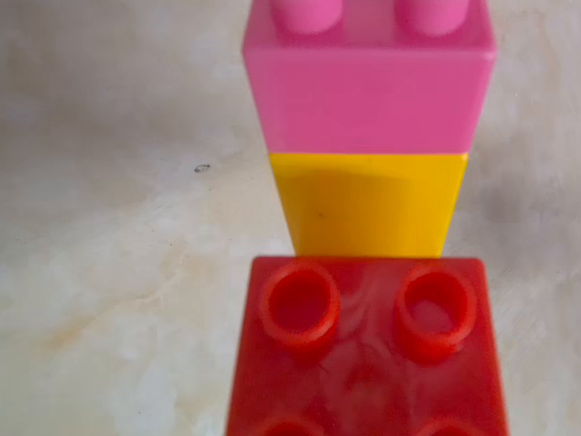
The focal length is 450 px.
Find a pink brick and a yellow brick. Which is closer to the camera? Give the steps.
Pink brick: pixel (370, 86), depth ≈ 6.1 cm
Yellow brick: pixel (370, 212), depth ≈ 8.3 cm
Compare the depths: 6.1 < 8.3
Closer: pink brick
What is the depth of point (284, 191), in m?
0.078
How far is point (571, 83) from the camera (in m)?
0.501
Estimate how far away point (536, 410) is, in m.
0.346
